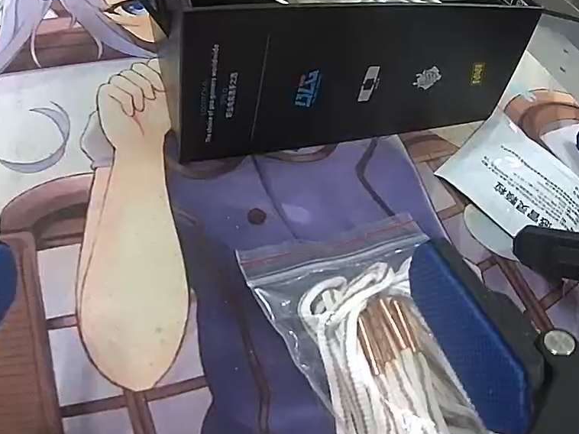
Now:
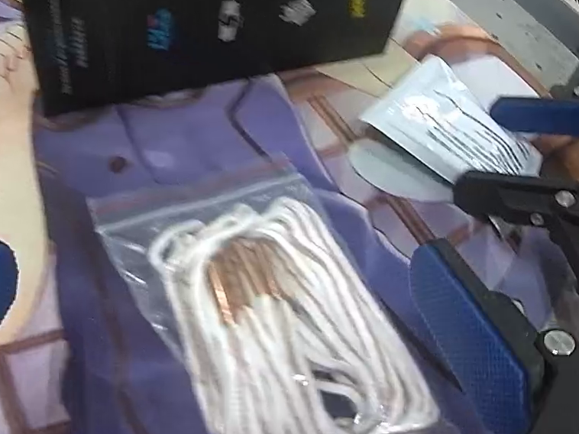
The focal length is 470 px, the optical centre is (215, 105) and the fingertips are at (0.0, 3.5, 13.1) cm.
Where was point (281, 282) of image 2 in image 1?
[417, 337]
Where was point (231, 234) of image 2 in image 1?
[375, 292]
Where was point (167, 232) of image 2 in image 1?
[315, 287]
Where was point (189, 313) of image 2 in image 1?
[340, 365]
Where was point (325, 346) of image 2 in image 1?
[453, 394]
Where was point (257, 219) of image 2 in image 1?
[395, 278]
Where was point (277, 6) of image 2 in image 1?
[413, 73]
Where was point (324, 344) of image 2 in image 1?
[451, 393]
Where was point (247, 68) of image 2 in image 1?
[374, 128]
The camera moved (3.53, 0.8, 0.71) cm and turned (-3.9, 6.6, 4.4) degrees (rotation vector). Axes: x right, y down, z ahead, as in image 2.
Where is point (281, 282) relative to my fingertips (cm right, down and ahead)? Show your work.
Match in image 1: (417, 337)
Lens distortion: too large to triangulate
Estimated depth ≈ 12.9 cm
Right of the camera ≈ 1.9 cm
Down from the camera ≈ 5.1 cm
Offset = (right, down, depth) - fingertips = (1.9, 5.1, 12.9) - (0.0, 3.5, 13.1) = (1.9, 1.6, -0.2) cm
Between the fingers? maybe
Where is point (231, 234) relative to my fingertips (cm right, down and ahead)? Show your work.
Match in image 1: (375, 292)
Lens distortion: too large to triangulate
Estimated depth ≈ 14.2 cm
Right of the camera = (x - centre x) × depth / focal length = (231 - 215) × 14.2 / 470 = 0.5 cm
Down from the camera = (y - centre y) × depth / focal length = (234 - 105) × 14.2 / 470 = 3.9 cm
Offset = (right, down, depth) - fingertips = (0.5, 3.9, 14.2) - (0.0, 3.5, 13.1) = (0.5, 0.4, 1.1) cm
Between the fingers? maybe
